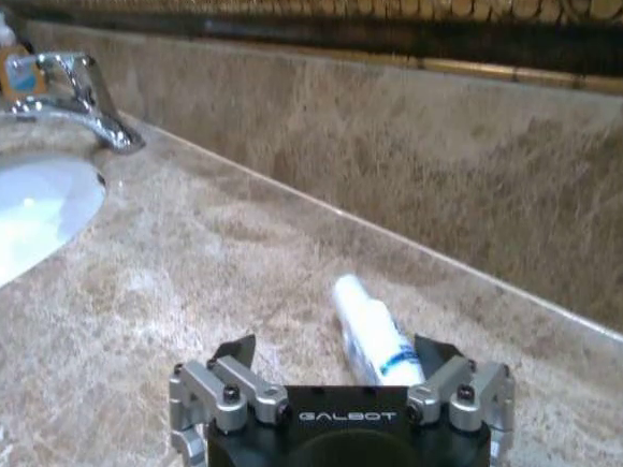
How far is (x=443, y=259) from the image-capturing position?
1.055ft

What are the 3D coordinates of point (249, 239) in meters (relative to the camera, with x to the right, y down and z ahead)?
(-0.067, 0.005, 0.380)

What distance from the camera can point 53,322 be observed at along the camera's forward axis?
32.0 cm

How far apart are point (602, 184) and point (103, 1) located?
72.9 centimetres

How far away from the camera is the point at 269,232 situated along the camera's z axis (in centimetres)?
38.4

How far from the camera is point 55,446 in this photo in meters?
0.235

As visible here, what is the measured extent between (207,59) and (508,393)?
46.1cm

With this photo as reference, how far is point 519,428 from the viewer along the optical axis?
0.208m

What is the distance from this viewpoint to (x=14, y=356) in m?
0.295

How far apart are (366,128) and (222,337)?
194mm

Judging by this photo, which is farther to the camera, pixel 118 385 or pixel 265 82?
pixel 265 82

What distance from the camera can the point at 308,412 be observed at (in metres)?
0.124

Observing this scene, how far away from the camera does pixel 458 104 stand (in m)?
0.270

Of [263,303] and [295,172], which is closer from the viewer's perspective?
[263,303]

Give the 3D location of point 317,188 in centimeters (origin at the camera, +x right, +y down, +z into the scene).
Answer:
(0.7, -4.0, 41.1)

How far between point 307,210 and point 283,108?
9.4 centimetres

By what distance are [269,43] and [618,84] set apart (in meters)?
0.312

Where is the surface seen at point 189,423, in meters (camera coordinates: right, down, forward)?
(-0.054, 0.063, 0.155)

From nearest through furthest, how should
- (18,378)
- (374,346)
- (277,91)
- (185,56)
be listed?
1. (374,346)
2. (18,378)
3. (277,91)
4. (185,56)

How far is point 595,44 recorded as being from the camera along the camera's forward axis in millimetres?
199

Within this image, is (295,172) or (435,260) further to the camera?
(295,172)

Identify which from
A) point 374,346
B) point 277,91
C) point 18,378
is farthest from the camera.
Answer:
point 277,91

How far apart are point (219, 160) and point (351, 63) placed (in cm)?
27.6
